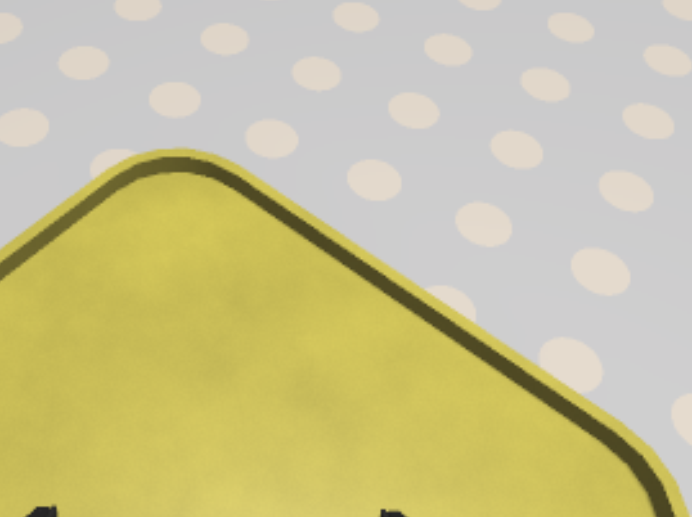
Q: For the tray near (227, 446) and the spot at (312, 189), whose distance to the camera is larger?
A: spot at (312, 189)
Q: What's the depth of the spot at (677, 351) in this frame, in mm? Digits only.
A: 292
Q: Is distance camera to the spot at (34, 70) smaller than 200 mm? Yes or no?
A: No
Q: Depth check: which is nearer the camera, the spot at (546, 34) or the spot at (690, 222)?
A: spot at (690, 222)
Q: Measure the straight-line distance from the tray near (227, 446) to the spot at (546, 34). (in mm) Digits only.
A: 266
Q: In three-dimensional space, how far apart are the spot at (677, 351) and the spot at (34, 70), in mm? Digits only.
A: 284
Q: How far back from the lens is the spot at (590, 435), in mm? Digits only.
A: 260
